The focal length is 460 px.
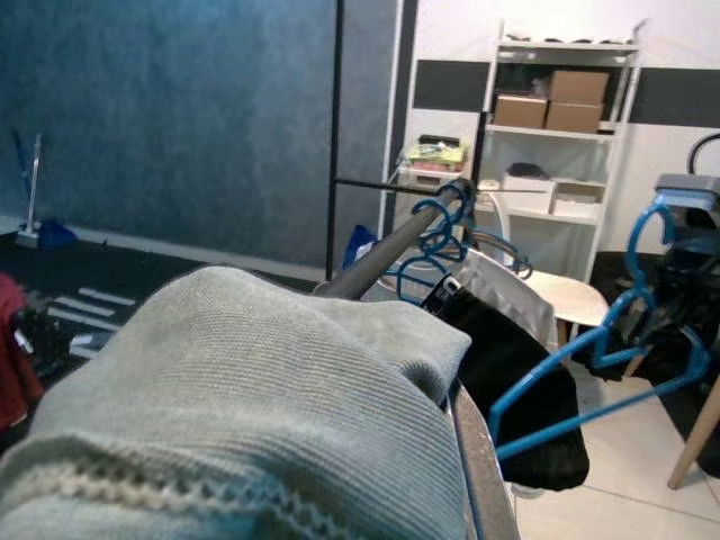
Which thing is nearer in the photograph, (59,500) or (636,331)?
(59,500)

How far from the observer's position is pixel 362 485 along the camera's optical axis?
83 millimetres

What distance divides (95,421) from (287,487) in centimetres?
4.3

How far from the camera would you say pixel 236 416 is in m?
0.082

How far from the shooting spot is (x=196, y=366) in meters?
0.085

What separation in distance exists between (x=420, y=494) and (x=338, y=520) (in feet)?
0.052

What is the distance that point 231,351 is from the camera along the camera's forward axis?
3.19 inches

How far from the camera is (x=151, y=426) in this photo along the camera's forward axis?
3.19 inches

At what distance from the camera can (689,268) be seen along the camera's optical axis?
0.346 metres

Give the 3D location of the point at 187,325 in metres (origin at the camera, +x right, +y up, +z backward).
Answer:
(-0.032, -0.010, -0.082)

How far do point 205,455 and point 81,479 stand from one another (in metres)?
0.021

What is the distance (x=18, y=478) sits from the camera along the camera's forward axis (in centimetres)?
8.2

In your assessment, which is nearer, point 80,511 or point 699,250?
point 80,511

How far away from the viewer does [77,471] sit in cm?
7.6

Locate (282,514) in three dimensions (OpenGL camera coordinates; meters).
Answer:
(-0.014, -0.042, -0.079)

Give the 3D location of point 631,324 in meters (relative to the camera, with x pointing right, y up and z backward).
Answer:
(0.218, -0.045, -0.375)

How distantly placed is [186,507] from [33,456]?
1.33 inches

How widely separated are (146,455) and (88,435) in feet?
0.042

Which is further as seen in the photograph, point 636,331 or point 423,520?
point 636,331

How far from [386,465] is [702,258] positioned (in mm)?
358

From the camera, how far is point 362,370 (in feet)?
0.257
